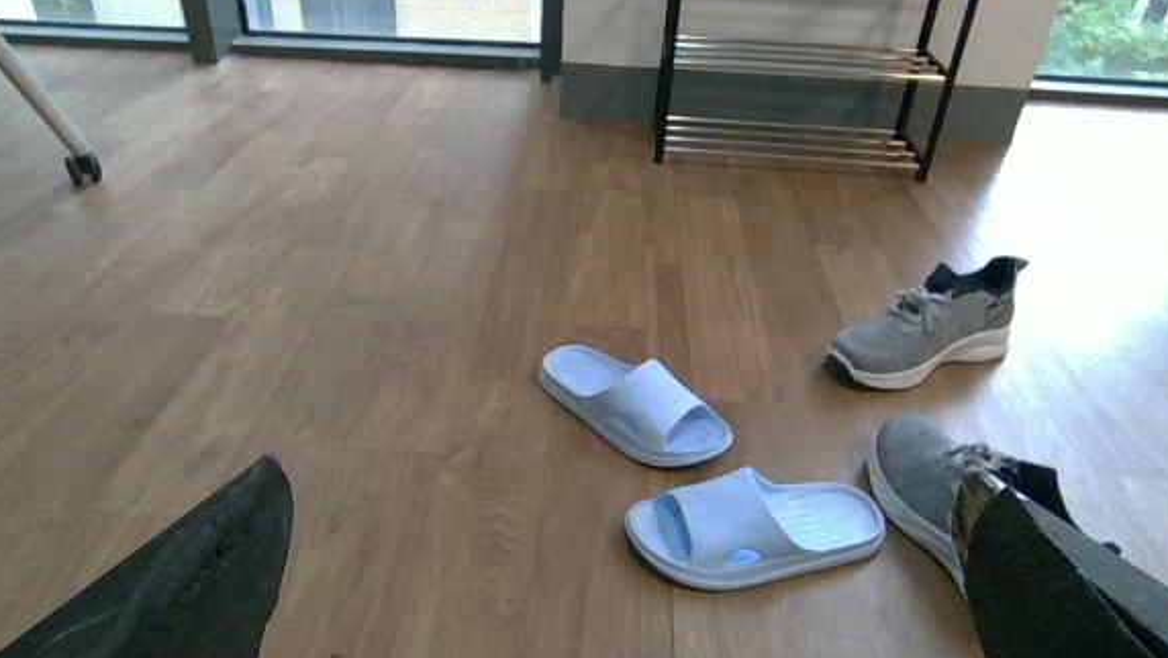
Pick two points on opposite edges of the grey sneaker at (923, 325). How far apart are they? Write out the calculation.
Actual size ≈ 23.3 cm
Endpoints: (830, 356), (1012, 297)
Apparent size = √((1012 - 830)² + (356 - 297)²) = 191 px
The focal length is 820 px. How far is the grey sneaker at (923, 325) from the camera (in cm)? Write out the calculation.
Distance from the camera = focal length · actual size / apparent size = 820 · 23.3 / 191 = 100.0 cm
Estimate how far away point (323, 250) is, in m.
1.197
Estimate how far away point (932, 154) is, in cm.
149.4
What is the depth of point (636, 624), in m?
0.661
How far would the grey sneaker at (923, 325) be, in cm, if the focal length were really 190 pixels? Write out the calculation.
Distance from the camera = focal length · actual size / apparent size = 190 · 23.3 / 191 = 23.2 cm
